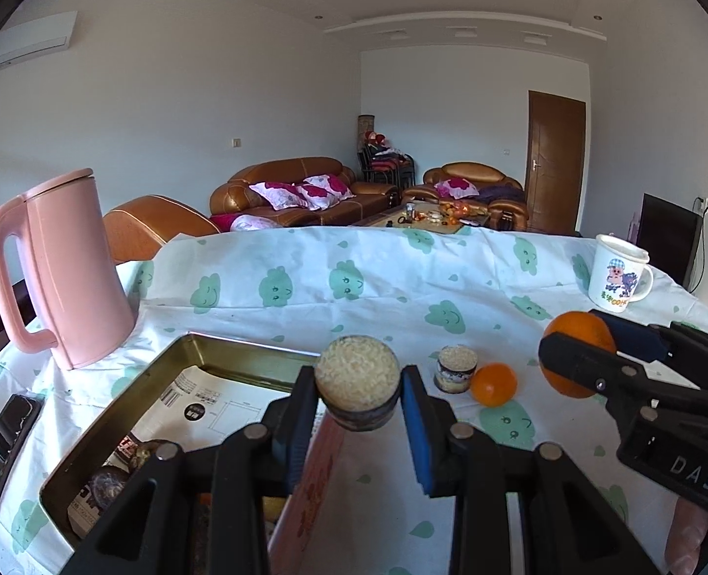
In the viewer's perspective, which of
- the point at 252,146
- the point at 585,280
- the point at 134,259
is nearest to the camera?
the point at 585,280

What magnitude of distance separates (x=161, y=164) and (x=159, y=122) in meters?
0.370

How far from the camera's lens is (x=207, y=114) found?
2.149 m

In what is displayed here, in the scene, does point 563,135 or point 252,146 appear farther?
point 563,135

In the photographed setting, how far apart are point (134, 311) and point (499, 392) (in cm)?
44.0

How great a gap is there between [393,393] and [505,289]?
0.354m

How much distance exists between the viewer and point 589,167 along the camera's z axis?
119.11 inches

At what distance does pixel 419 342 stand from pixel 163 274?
0.352 metres

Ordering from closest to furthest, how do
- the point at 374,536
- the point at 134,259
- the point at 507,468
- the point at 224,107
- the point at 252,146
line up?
1. the point at 507,468
2. the point at 374,536
3. the point at 134,259
4. the point at 224,107
5. the point at 252,146

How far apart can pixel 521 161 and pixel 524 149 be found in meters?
0.202

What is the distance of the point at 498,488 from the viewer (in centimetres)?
5.2

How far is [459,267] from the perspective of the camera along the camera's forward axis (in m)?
0.401

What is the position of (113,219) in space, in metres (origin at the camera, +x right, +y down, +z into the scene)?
(-1.149, -0.337, 1.063)

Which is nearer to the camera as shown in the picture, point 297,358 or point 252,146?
point 297,358

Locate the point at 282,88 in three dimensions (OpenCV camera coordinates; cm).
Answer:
(-82.0, -229.3, 282.3)

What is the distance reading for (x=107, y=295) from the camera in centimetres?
26.6

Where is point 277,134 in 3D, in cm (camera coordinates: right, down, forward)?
(-85.6, -170.0, 294.9)

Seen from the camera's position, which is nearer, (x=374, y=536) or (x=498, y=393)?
(x=374, y=536)

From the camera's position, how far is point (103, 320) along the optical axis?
0.258m

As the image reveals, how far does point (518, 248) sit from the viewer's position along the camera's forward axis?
16.35 inches

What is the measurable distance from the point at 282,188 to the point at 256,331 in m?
2.342

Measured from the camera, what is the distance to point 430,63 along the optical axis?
11.398 ft

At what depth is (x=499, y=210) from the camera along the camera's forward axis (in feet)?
9.970
